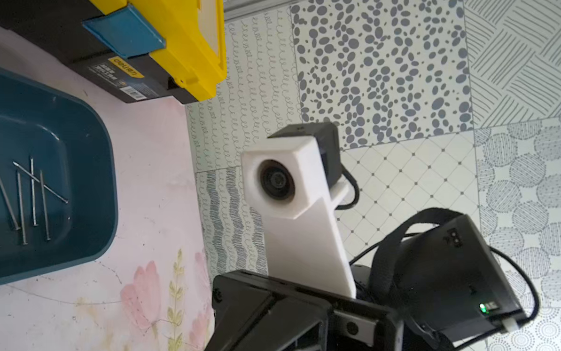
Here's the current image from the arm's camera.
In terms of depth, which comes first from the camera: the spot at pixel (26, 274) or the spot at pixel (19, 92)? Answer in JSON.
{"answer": "spot at pixel (26, 274)"}

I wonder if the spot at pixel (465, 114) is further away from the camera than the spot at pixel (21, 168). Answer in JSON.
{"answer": true}

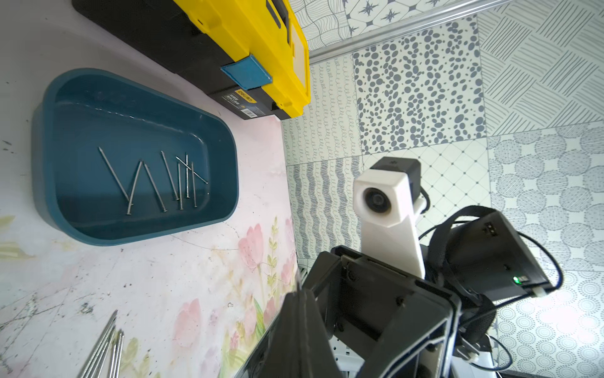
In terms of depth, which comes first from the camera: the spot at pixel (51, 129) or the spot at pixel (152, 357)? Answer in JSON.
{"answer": "spot at pixel (51, 129)"}

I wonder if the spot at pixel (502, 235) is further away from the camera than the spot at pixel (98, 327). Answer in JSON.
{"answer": false}

